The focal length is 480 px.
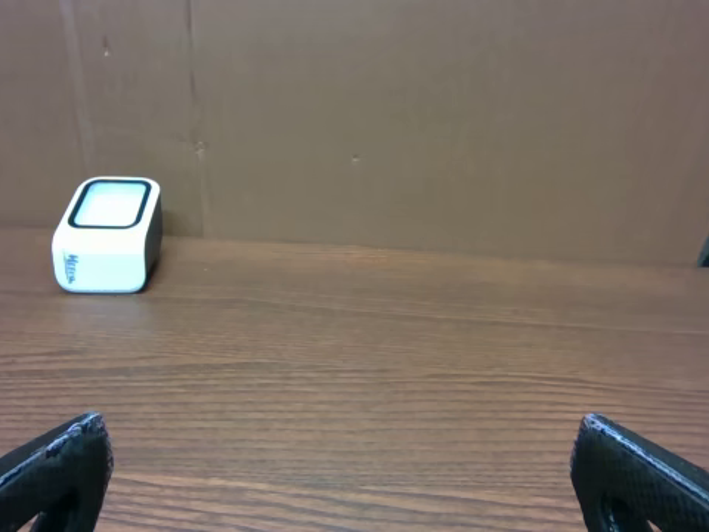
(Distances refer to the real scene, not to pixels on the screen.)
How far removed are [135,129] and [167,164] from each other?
0.056m

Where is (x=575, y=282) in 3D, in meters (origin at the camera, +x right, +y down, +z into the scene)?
(0.273, 0.021, 0.602)

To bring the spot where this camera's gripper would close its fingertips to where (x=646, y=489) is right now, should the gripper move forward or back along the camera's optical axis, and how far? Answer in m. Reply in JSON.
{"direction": "back", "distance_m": 0.020}

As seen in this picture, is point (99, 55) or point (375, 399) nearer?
point (375, 399)

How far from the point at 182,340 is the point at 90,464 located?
0.358 metres

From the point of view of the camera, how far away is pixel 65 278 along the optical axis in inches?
18.66

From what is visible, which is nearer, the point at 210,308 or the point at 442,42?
the point at 210,308

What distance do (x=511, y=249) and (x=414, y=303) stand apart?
0.216 m

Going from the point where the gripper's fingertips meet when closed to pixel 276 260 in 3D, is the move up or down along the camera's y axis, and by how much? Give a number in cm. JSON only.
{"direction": "up", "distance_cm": 4.1}

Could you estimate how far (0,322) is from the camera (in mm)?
427

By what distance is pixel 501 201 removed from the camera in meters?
0.633

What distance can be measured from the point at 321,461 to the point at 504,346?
225 mm

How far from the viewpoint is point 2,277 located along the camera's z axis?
50.2 centimetres

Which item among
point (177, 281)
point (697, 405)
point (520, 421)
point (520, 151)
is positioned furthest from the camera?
point (520, 151)

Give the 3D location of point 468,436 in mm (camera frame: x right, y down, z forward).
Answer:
(84, 125, 354)

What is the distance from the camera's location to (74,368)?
38.0 centimetres

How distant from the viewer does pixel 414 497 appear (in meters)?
0.302

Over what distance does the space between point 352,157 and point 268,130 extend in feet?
0.358

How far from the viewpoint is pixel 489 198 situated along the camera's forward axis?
2.070 ft

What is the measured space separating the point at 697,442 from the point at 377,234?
40.2 cm

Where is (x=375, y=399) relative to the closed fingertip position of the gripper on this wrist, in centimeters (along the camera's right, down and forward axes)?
(2.0, 7.1, 28.5)

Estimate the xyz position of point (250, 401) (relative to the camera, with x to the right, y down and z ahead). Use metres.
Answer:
(-0.080, 0.104, 0.367)

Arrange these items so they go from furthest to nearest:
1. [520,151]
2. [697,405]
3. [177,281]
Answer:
1. [520,151]
2. [177,281]
3. [697,405]

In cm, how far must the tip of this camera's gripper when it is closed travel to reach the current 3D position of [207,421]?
27.9

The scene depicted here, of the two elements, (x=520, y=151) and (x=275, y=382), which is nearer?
(x=275, y=382)

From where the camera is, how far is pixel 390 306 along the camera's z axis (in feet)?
1.686

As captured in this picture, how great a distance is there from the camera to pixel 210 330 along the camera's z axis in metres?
0.446
